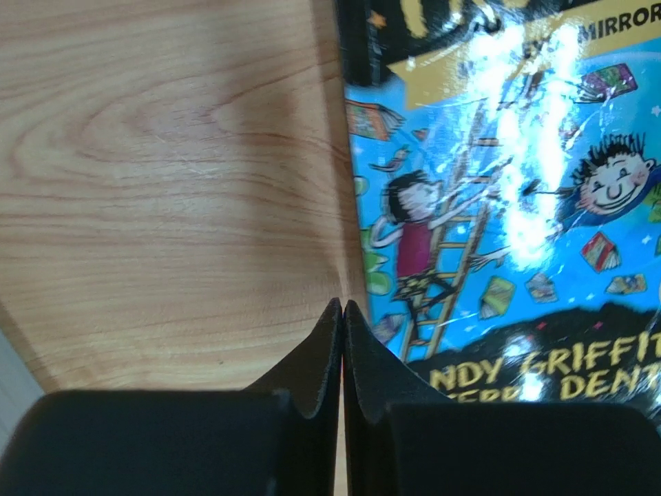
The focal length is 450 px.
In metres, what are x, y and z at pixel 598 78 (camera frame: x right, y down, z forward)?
(0.066, -0.042, 0.108)

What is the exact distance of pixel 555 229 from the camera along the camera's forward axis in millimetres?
127

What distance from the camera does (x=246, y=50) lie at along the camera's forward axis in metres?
0.12

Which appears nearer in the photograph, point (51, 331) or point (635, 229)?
point (635, 229)

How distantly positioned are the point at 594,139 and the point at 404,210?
5.3cm

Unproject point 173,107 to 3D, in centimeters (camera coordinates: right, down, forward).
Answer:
(-4.3, -3.8, 12.4)

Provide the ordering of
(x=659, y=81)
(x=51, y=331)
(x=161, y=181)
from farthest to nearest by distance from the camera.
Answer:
(x=51, y=331) > (x=161, y=181) > (x=659, y=81)

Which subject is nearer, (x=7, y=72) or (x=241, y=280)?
(x=7, y=72)

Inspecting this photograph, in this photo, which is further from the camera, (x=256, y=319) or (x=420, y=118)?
(x=256, y=319)

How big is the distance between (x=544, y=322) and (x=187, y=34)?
0.14 m

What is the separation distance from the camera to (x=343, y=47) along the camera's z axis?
10.6 cm

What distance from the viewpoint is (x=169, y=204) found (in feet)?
0.45

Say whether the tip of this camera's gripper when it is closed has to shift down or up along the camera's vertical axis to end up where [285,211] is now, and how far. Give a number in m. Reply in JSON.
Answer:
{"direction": "up", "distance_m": 0.032}

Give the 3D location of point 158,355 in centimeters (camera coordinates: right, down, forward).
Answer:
(-6.3, 3.9, 16.4)

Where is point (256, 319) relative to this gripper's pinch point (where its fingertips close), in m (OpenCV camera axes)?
(-0.031, 0.005, 0.012)

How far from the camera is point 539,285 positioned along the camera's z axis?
13.6 cm

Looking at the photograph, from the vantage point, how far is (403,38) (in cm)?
10.5

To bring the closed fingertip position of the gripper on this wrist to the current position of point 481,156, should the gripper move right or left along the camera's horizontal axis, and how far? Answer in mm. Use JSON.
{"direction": "right", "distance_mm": 36}

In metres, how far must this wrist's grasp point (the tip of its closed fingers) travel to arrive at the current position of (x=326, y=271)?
0.01

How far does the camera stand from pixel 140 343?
0.527 ft

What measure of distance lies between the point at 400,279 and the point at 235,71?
75 millimetres

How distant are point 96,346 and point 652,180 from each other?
0.603 feet

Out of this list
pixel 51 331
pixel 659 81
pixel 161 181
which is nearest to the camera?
pixel 659 81

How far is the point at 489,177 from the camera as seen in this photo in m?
0.12

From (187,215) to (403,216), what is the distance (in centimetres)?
6.6

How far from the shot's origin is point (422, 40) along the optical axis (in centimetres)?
10.5

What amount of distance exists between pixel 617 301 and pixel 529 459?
13.4cm
